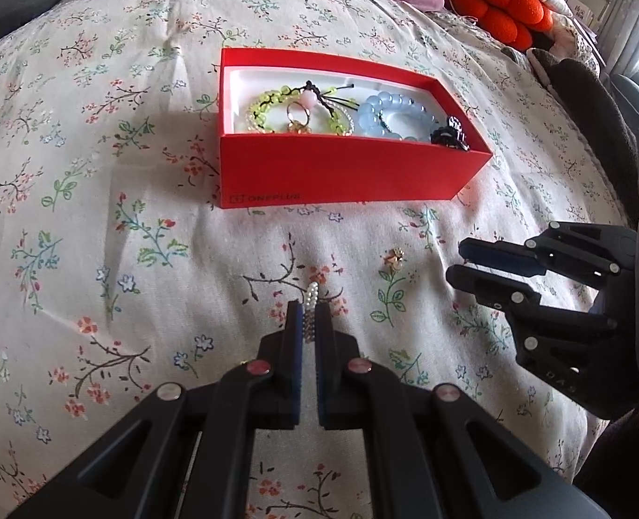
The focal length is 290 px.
Comparing point (469, 200) with point (295, 297), the nearer to the camera is point (295, 297).
Along the camera's viewing axis, point (297, 148) is 5.1 in out.
Point (145, 47) and point (182, 347) differ in depth, and the closer of them is point (182, 347).
